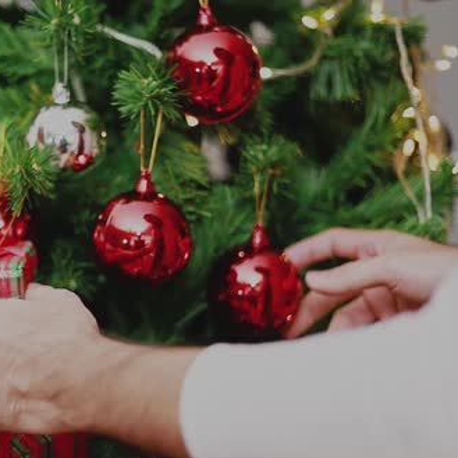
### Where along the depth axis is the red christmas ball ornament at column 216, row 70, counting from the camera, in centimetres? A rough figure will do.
75 cm, roughly.

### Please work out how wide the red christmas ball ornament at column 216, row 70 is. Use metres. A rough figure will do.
roughly 0.06 m

